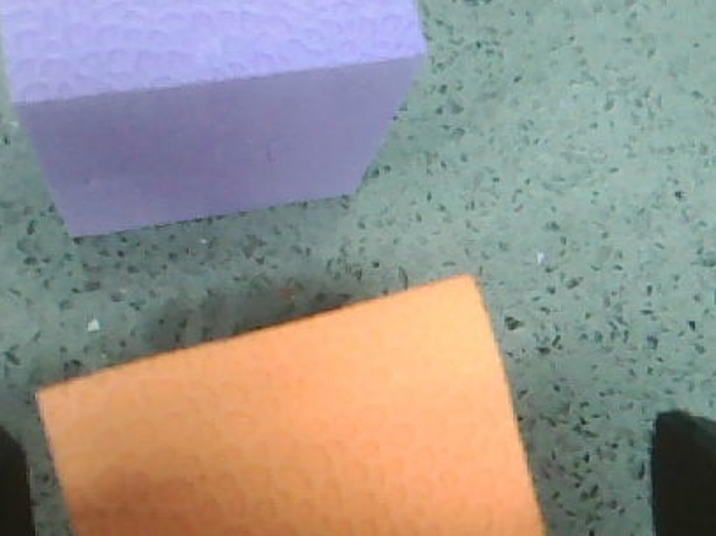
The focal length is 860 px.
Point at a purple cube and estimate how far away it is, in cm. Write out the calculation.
Pixel: (214, 53)
Opposite edges: (7, 70), (416, 13)
Size in pixels = √((416 − 7)² + (70 − 13)²) = 413 px
Real size ≈ 5.9 cm
Distance from the camera = focal length × real size ÷ size in pixels = 860 × 5.9 ÷ 413 = 12.3 cm
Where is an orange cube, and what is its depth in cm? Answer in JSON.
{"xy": [307, 521], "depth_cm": 10.7}
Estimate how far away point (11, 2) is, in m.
0.120
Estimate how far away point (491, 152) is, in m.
0.193
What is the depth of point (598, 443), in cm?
17.8
